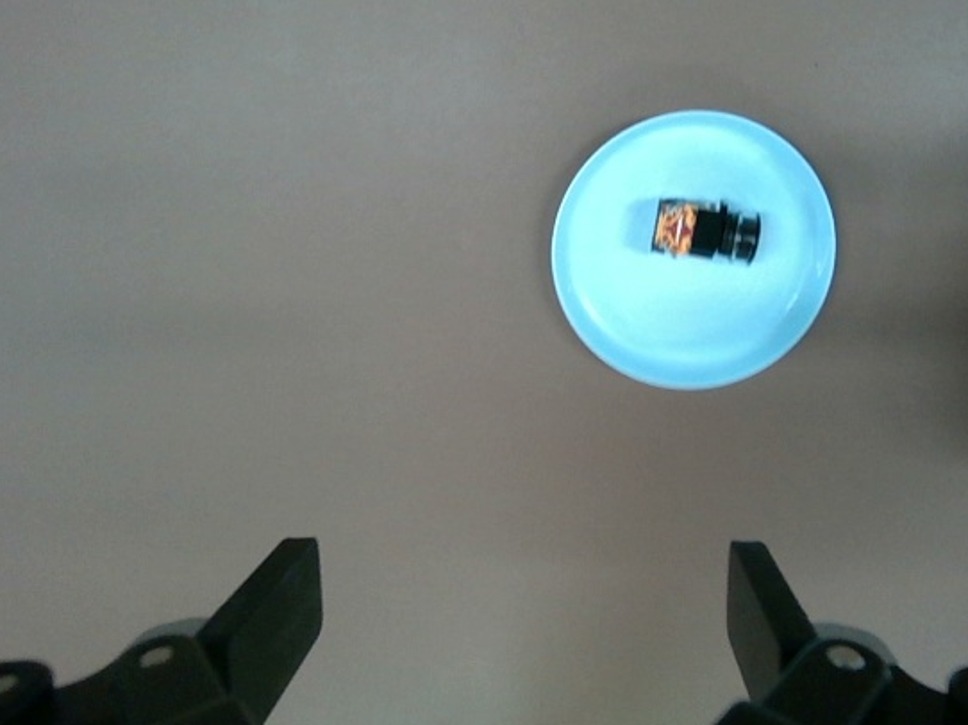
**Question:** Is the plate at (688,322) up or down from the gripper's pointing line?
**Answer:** up

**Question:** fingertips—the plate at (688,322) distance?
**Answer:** 0.340 meters

